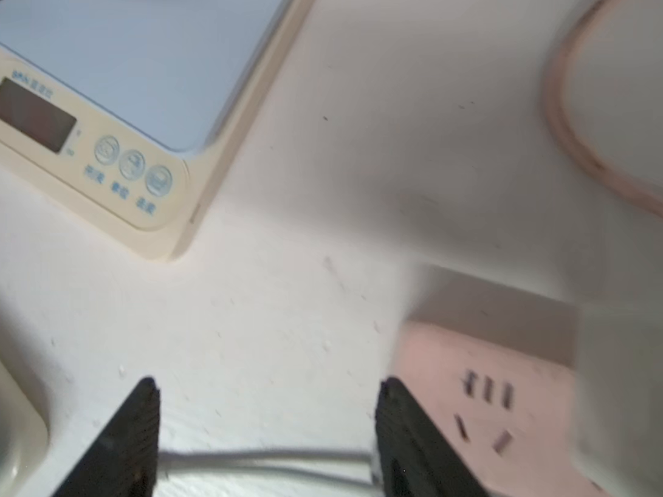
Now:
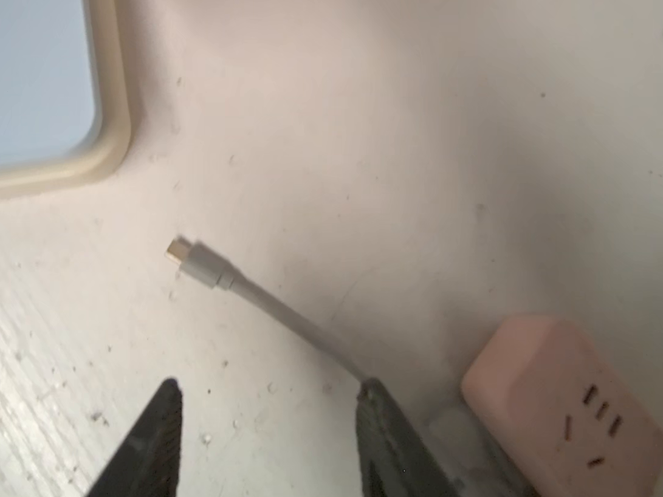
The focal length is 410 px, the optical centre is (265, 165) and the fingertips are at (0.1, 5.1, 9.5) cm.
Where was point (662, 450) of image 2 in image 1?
[565, 385]
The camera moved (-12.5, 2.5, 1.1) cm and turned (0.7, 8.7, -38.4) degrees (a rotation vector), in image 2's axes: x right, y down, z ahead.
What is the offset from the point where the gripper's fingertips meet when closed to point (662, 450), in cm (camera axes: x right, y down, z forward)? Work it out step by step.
In image 1: (565, 385)
Lens distortion: small
With the camera's turn undone = (565, 385) rotated by (-0.7, -8.7, 38.4) degrees = (300, 490)
Disparity in x = 300 - 662 = -362 px
Pixels from centre = 300 - 265 = 35 px
Depth = (focal length * move right - pixels from centre * move ahead) / disparity = (410 * (-12.5) - 35 * 1.1) / (-362) = (-5125 - 38.5) / (-362) = -5163.5 / (-362) = 14.3 cm
Right of the camera ~ 13.9 cm
Down from the camera ~ 9.3 cm
Offset = (right, down, depth) - fingertips = (13.9, 9.3, 14.3) - (0.1, 5.1, 9.5) = (13.8, 4.2, 4.8) cm
Would the fingertips close on that exact spot? no
